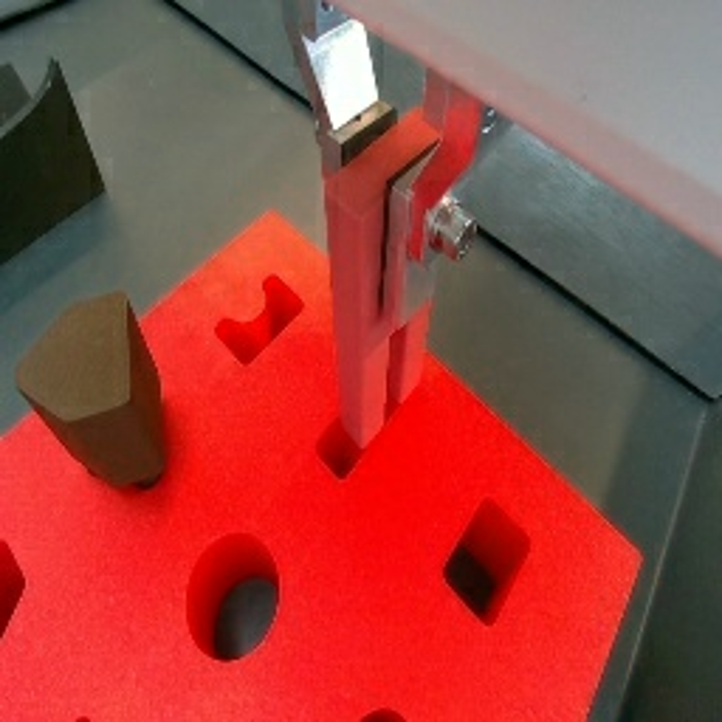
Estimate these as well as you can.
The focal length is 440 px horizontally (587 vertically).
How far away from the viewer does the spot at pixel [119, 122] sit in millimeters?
373 mm

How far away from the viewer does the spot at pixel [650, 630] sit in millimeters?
216 mm

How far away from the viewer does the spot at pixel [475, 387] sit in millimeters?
274 mm

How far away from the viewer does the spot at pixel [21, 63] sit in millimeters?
404 mm

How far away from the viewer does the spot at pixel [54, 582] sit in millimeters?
167 mm

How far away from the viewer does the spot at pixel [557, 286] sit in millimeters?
312 mm

